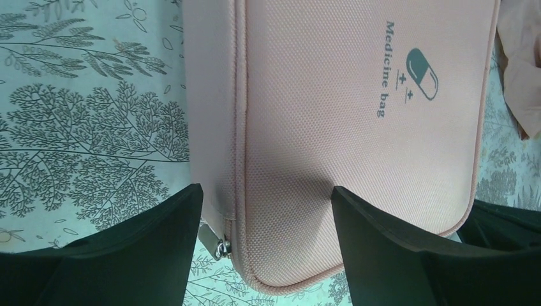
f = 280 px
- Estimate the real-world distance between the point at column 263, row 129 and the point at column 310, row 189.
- 4.1 cm.
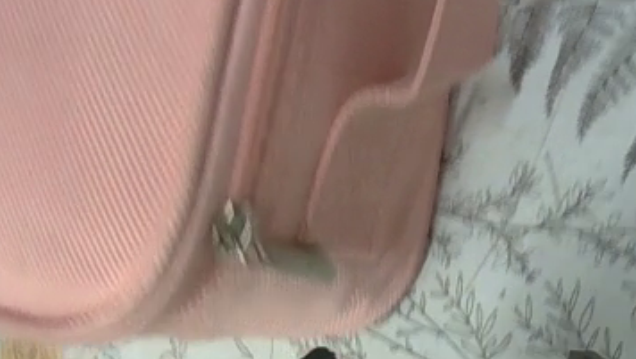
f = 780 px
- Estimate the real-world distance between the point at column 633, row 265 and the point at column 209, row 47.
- 12.2 cm.
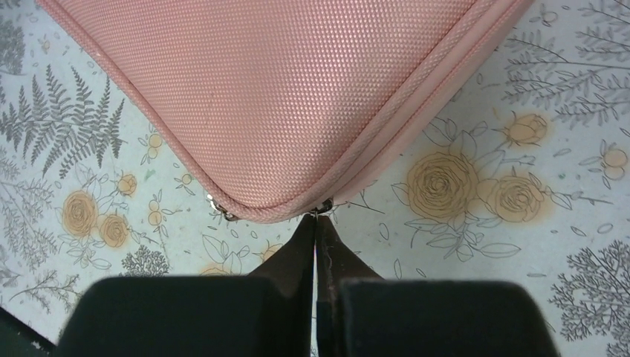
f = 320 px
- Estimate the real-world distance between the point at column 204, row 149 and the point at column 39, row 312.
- 28.5 cm.
